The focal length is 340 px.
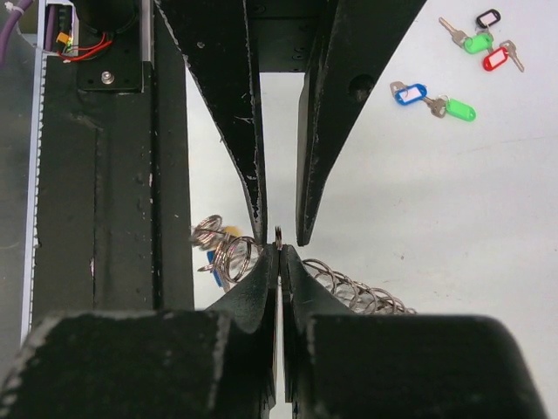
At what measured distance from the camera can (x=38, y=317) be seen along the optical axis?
34.2cm

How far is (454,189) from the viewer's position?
17.34 inches

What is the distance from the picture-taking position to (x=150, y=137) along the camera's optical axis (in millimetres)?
395

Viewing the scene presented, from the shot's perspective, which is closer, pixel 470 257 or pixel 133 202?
pixel 133 202

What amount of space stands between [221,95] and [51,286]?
35.0 centimetres

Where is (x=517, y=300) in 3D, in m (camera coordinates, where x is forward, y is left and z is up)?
(0.422, -0.293, -0.111)

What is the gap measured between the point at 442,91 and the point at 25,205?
0.534 meters

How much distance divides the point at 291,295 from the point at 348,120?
59mm

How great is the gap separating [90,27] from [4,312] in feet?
1.074

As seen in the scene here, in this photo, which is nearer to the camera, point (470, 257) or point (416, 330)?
point (416, 330)

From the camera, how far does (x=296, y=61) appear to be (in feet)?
0.443

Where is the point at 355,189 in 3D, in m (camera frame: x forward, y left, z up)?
(0.420, -0.089, 0.027)

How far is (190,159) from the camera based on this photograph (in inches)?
15.81

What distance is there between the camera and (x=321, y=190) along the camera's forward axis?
13.3 centimetres

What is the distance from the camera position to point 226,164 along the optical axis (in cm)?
40.6

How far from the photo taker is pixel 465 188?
44.3cm

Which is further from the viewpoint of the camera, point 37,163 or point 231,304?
point 37,163
